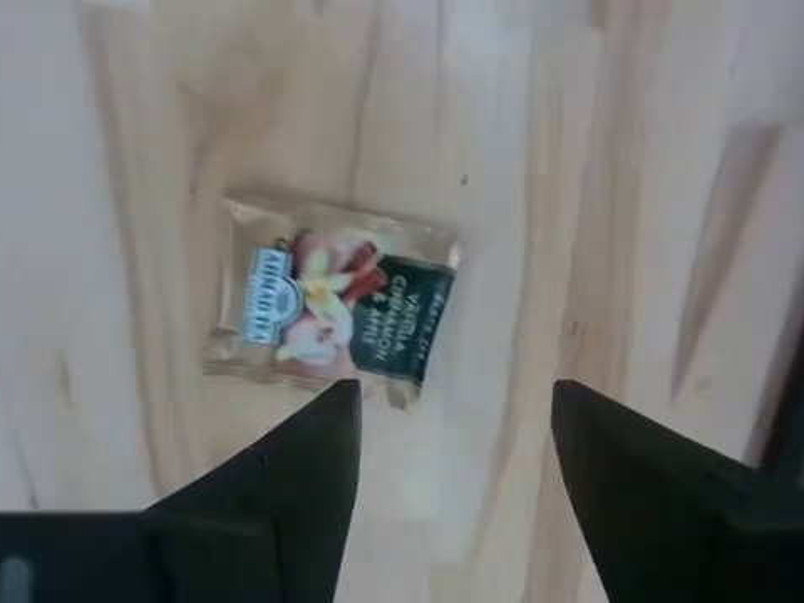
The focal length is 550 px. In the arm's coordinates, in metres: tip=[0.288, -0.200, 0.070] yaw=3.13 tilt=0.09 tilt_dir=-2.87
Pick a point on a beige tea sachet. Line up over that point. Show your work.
Beige tea sachet: at (329, 302)
Going straight down, the gripper lands at: (418, 285)
Offset right in the picture ~ -0.029 m
Offset up in the picture ~ -0.005 m
Picture right, in the arm's axes = (cos(yaw), sin(yaw)) = (cos(3.13), sin(3.13)) = (-1.000, 0.012)
Picture up, in the arm's axes = (-sin(yaw), cos(yaw)) = (-0.012, -1.000)
Move = offset right * picture right + offset up * picture up = -0.029 * (-1.000, 0.012) + (-0.005) * (-0.012, -1.000) = (0.029, 0.005) m
Goal = tip + move = (0.288, -0.200) + (0.029, 0.005) = (0.317, -0.195) m
Length of the move = sqrt(0.029**2 + 0.005**2) = 0.029 m
Lined up before the move (within 0.02 m)? 0.029 >= 0.02, so no
